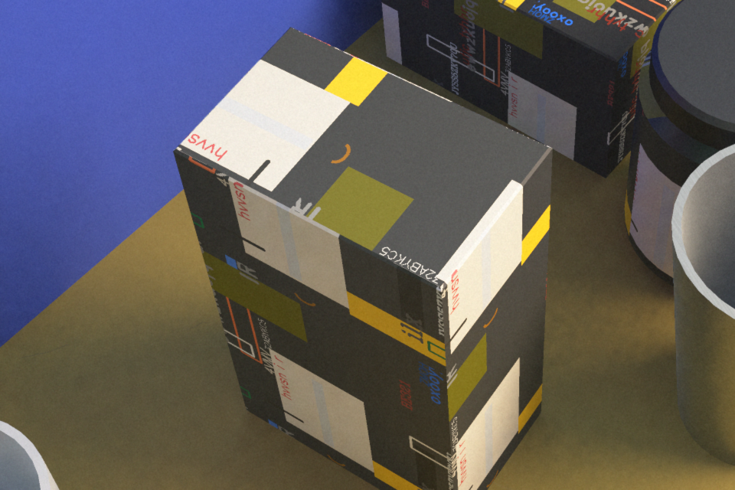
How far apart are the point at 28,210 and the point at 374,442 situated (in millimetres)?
160

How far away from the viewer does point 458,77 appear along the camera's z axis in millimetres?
636

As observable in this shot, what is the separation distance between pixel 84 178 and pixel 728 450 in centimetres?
26.1

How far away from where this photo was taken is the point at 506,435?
1.719ft

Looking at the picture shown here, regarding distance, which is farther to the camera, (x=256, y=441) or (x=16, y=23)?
(x=256, y=441)

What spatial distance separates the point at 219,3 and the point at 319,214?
18.8cm

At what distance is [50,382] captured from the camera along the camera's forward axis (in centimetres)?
57.7

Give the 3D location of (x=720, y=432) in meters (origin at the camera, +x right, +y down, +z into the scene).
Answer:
(0.123, 0.066, 0.517)

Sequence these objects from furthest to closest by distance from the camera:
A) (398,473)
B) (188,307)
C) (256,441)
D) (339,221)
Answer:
(188,307), (256,441), (398,473), (339,221)

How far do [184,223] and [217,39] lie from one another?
3.13 inches

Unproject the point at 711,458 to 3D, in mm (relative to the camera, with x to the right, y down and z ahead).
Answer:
(125, 78, 537)

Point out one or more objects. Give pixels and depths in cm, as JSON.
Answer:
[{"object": "box", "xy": [374, 265], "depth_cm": 41.2}]

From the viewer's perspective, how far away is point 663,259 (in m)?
0.57

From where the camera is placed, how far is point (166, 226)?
2.025ft

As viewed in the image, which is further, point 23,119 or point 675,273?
point 23,119

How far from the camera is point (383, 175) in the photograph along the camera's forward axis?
424mm

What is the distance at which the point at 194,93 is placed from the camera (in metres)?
0.60

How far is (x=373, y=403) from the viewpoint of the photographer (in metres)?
0.48
